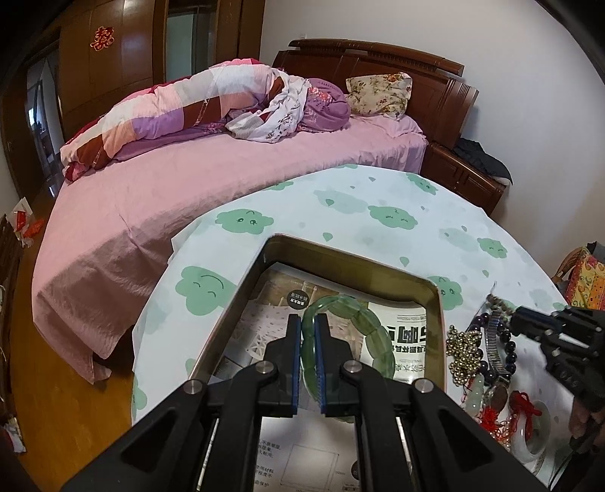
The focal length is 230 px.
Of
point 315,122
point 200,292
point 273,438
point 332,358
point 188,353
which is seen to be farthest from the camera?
point 315,122

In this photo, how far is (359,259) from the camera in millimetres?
184

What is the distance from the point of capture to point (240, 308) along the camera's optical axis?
0.551ft

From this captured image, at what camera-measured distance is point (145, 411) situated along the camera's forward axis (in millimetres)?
113

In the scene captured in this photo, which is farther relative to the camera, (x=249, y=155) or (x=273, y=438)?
(x=249, y=155)

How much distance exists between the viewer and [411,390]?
64mm

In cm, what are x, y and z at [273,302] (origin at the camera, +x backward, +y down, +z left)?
(-19.2, 3.5, 2.6)

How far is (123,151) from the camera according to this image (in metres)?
0.666

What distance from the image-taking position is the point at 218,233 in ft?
0.772

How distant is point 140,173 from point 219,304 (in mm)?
735

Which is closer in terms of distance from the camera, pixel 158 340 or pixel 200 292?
pixel 158 340

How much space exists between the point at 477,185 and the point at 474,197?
7.8 cm

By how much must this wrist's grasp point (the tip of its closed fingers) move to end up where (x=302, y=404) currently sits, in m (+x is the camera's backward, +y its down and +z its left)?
(-0.008, 0.064, 0.001)

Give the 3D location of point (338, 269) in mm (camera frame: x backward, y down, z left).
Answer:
(-200, 8, -29)

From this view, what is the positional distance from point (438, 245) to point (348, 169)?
190 millimetres

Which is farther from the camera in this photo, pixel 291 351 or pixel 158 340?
pixel 158 340

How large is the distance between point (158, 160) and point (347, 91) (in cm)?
147.7

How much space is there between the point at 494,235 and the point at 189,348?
453mm

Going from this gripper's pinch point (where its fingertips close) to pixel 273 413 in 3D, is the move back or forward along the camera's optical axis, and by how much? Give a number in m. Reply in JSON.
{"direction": "back", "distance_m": 0.066}

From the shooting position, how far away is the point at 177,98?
2.157 ft

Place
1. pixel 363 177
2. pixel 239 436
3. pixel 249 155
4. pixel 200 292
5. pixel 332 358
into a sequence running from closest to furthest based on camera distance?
pixel 239 436 → pixel 332 358 → pixel 200 292 → pixel 363 177 → pixel 249 155

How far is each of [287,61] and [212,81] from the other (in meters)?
1.764

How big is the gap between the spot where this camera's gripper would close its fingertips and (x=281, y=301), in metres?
0.066

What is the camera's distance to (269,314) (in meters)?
0.184

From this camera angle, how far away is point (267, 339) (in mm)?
169

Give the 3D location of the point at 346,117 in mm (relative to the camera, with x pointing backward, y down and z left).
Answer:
(-991, -715, -210)

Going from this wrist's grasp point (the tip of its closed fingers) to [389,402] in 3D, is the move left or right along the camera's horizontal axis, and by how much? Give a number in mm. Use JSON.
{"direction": "right", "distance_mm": 26}
